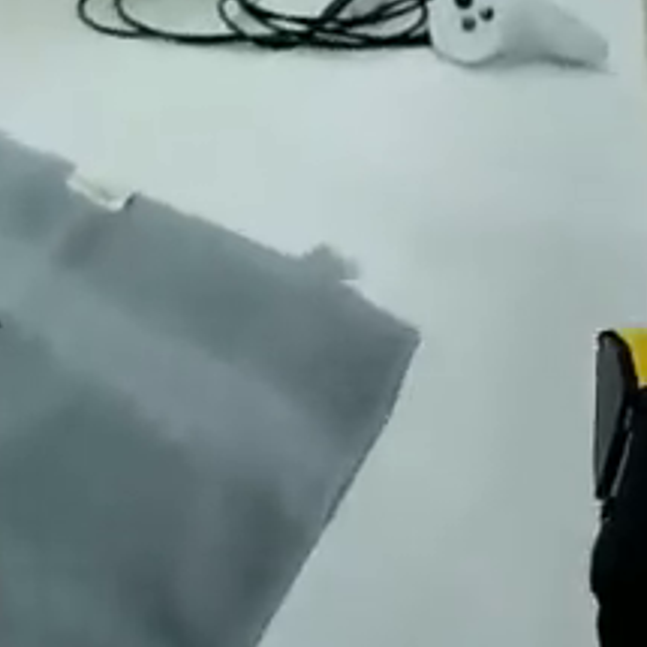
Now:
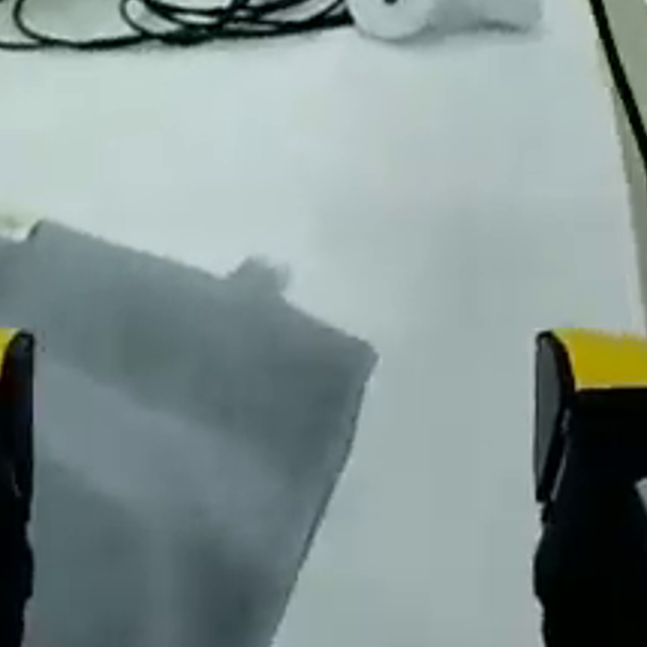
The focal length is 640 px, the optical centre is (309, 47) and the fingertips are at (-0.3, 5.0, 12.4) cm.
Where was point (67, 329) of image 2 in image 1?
[150, 291]
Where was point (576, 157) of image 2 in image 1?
[626, 192]
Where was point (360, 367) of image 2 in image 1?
[405, 348]
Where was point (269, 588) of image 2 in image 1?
[299, 534]
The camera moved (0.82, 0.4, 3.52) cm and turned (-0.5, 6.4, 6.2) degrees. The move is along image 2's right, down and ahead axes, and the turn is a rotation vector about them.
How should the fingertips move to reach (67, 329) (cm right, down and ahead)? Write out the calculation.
Match in image 1: (150, 291)
Lens distortion: too large to triangulate
Depth by eye ≈ 22.2 cm
Right of the camera ≈ -9.5 cm
Down from the camera ≈ 11.1 cm
Offset = (right, down, depth) − fingertips = (-9.5, 11.1, 22.2) − (-0.3, 5.0, 12.4) = (-9.2, 6.1, 9.8) cm
Between the fingers? no
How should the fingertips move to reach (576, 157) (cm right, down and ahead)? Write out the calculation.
Match in image 1: (626, 192)
Lens distortion: too large to triangulate
Depth by eye ≈ 32.2 cm
Right of the camera ≈ 14.5 cm
Down from the camera ≈ 6.0 cm
Offset = (right, down, depth) − fingertips = (14.5, 6.0, 32.2) − (-0.3, 5.0, 12.4) = (14.8, 1.0, 19.8) cm
Between the fingers? no
